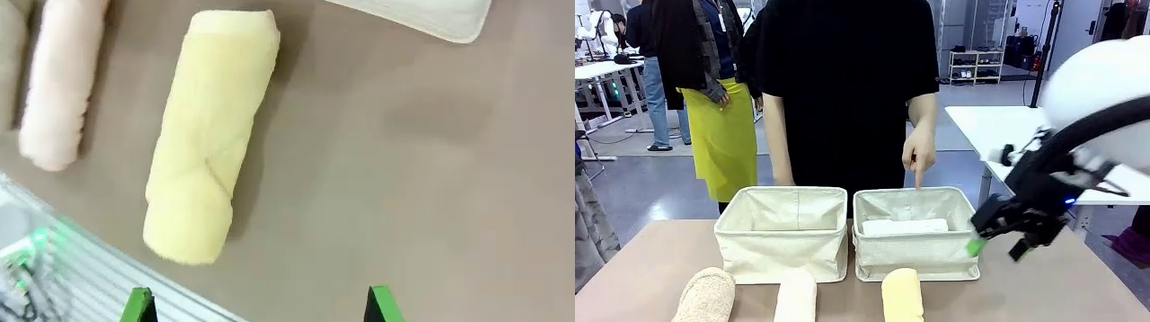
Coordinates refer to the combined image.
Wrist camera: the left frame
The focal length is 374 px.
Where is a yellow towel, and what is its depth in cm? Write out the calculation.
Location: (209, 136)
Opposite edges: (162, 120), (248, 142)
Apparent size = √((248 - 162)² + (142 - 120)²) = 89 px
True size ≈ 7.3 cm
Depth = focal length × true size / apparent size = 374 × 7.3 / 89 = 30.7 cm
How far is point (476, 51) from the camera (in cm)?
25.8
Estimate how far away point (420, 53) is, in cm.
27.5
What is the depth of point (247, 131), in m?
0.304
